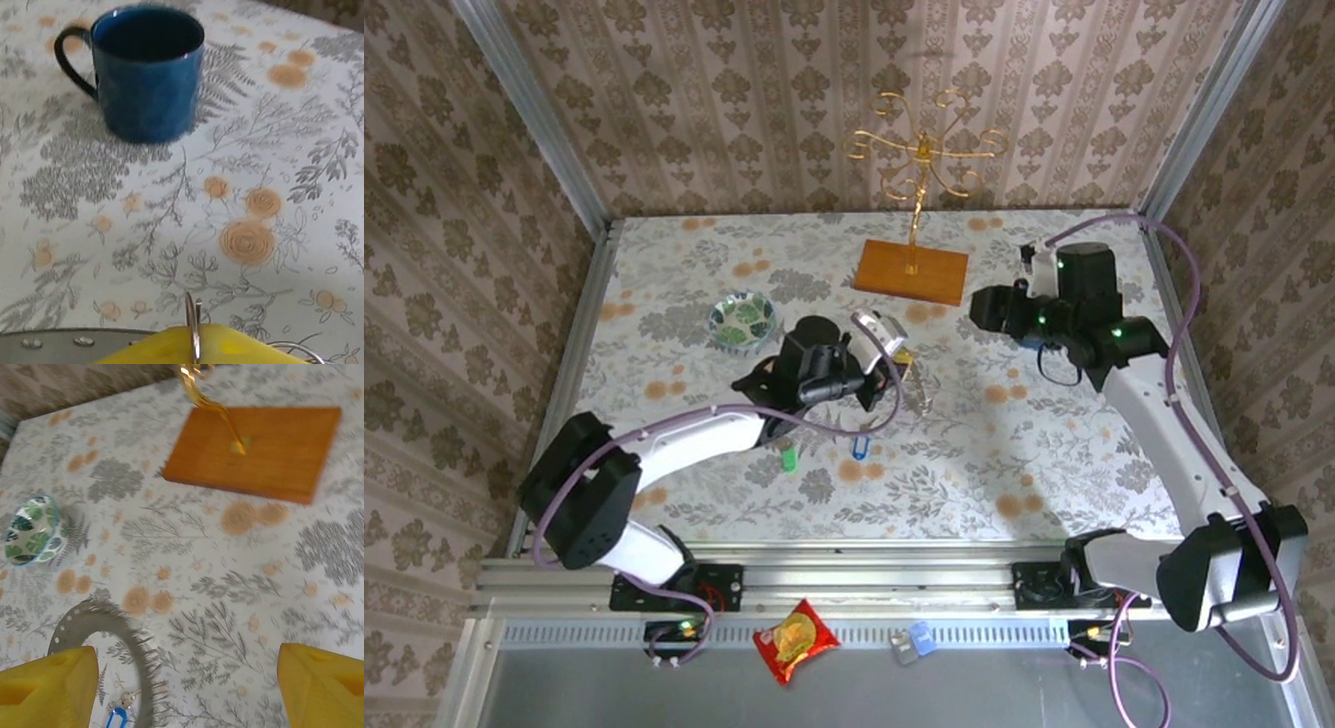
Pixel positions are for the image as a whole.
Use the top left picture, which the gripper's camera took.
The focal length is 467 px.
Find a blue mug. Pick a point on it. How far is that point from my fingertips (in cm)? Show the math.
Where the fingertips would meet: at (198, 349), depth ~ 9.4 cm
Blue mug: at (149, 72), depth ~ 33.2 cm
Forward = object depth - fingertip depth = 33.2 - 9.4 = 23.8 cm
Right of the fingertips ~ -3.0 cm
Down from the fingertips ~ -11.1 cm
Total distance = sqrt(forward**2 + right**2 + down**2) = sqrt(23.8**2 + (-3.0)**2 + (-11.1)**2) = 26.4 cm
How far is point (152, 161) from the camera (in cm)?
38.4
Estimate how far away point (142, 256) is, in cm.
32.1
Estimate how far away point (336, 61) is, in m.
0.502
